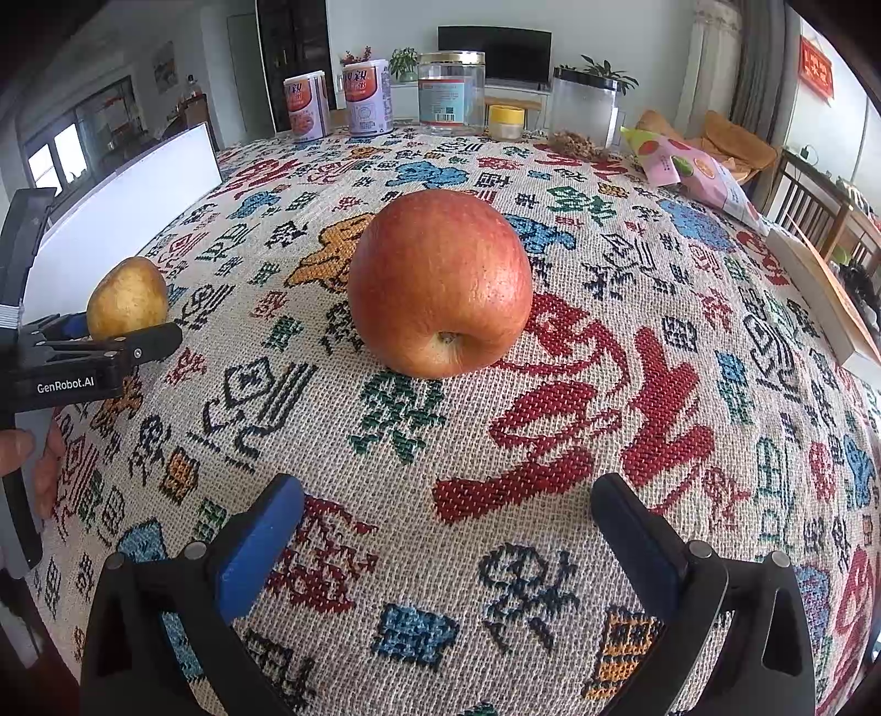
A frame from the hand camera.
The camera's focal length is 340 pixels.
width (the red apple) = 6.0 centimeters
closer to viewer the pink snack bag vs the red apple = The red apple
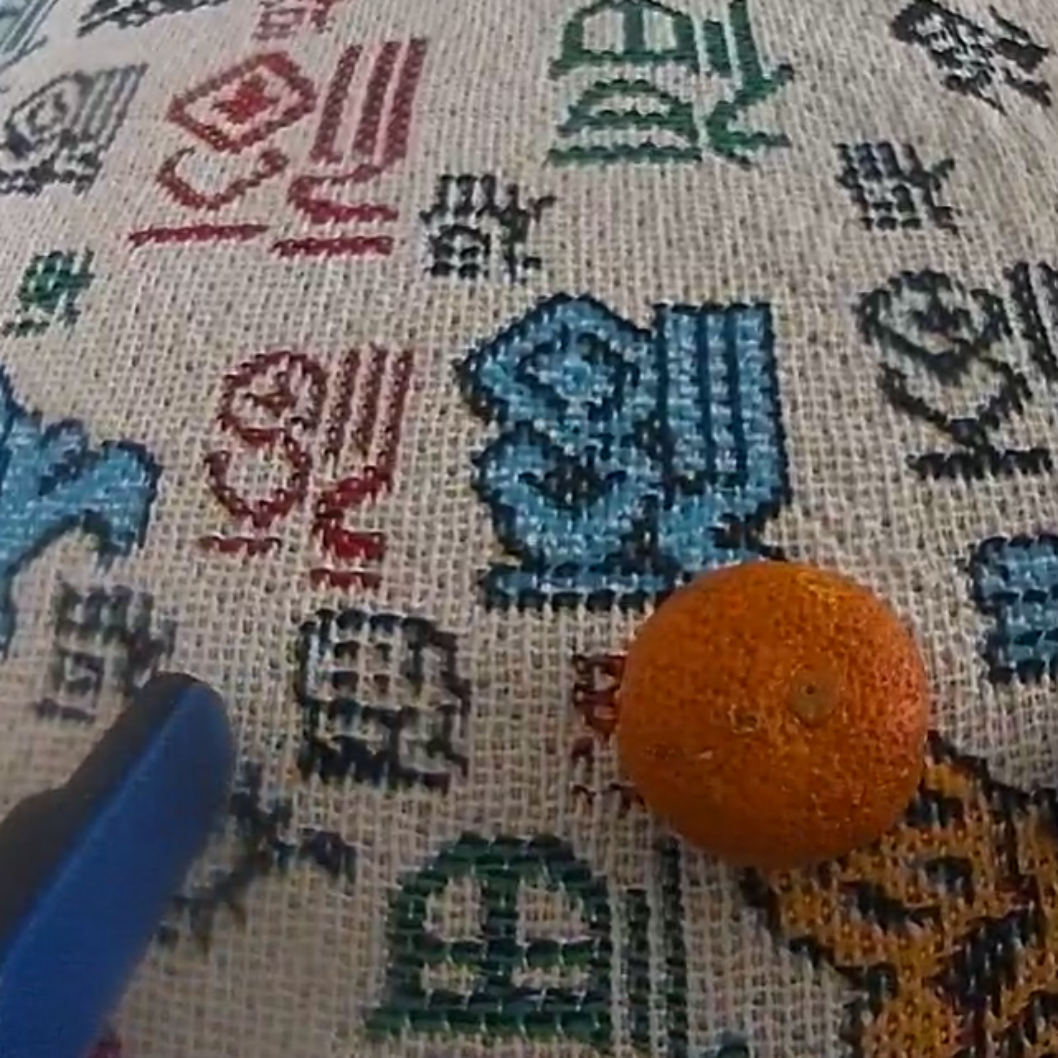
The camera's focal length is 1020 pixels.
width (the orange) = 3.0 centimeters
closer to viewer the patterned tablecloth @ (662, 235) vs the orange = The orange
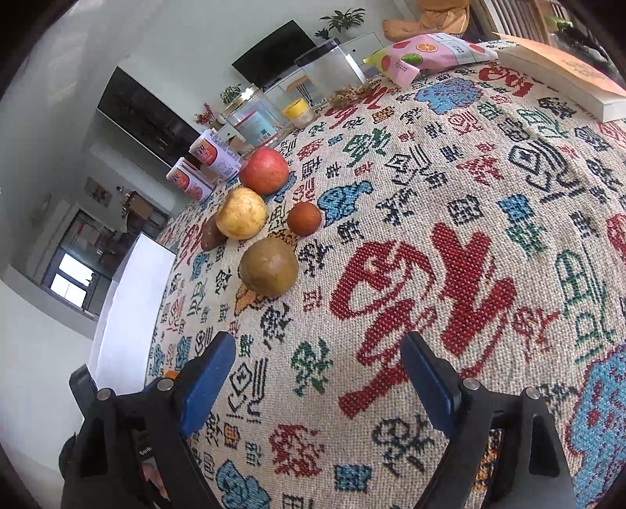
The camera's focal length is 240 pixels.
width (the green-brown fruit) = 4.6 centimeters
